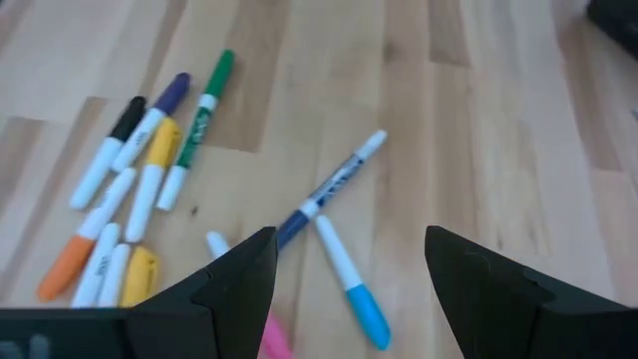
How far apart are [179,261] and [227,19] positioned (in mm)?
208

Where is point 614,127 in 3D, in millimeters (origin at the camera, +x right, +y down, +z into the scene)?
(257, -47, 280)

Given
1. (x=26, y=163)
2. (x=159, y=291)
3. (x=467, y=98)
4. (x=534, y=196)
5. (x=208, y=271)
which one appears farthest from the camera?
(x=467, y=98)

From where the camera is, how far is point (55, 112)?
0.762 feet

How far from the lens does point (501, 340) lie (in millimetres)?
68

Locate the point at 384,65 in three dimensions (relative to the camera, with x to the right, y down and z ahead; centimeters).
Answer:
(5.6, -10.0, 28.0)

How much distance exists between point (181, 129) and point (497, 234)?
242 millimetres

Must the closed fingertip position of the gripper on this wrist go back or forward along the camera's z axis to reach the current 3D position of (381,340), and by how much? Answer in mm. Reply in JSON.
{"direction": "forward", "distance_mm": 79}

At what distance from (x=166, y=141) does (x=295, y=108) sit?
0.317ft

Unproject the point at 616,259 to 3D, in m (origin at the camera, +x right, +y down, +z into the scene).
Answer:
(0.216, 0.057, 0.233)

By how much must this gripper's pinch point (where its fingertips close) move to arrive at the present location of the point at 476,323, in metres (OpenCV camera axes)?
(0.027, 0.016, -0.032)

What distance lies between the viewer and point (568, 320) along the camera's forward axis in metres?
0.052

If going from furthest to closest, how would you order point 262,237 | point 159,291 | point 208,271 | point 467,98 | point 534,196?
1. point 467,98
2. point 534,196
3. point 159,291
4. point 262,237
5. point 208,271

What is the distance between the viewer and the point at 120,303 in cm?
18.3

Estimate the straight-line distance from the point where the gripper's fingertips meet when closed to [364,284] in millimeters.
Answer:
104

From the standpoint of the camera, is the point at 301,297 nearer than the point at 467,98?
Yes

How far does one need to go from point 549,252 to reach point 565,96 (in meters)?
0.151

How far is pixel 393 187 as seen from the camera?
0.778 ft

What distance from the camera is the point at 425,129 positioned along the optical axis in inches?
10.22

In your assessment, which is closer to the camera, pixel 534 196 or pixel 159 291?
pixel 159 291

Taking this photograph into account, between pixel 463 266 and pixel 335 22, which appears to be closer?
pixel 463 266

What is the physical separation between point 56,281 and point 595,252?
0.356 metres

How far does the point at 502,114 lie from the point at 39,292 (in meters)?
0.348

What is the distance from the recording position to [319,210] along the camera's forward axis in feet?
0.736

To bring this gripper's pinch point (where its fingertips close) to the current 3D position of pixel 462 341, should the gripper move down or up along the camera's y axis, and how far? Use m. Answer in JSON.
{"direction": "down", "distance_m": 0.024}

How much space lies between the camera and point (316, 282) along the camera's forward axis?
20.7 cm

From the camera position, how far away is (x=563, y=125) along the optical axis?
276 mm
